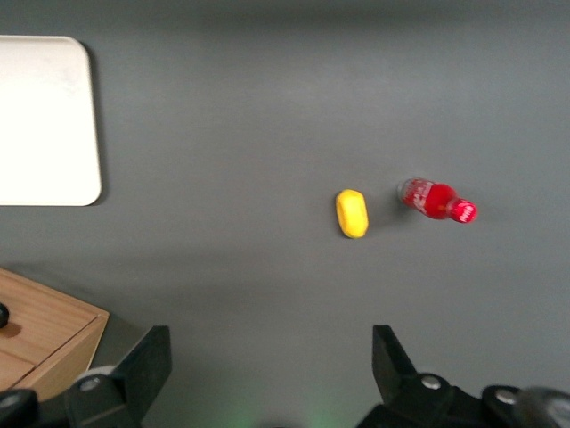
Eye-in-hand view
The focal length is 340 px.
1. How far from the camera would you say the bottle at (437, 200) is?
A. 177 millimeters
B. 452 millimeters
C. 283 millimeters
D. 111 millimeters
B
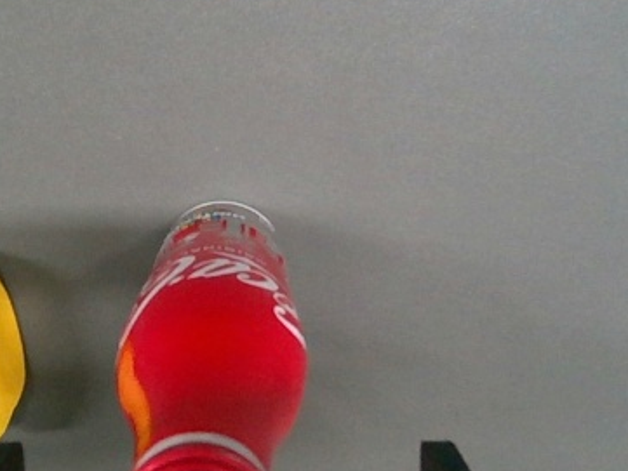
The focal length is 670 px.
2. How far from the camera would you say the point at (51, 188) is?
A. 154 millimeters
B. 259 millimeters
B
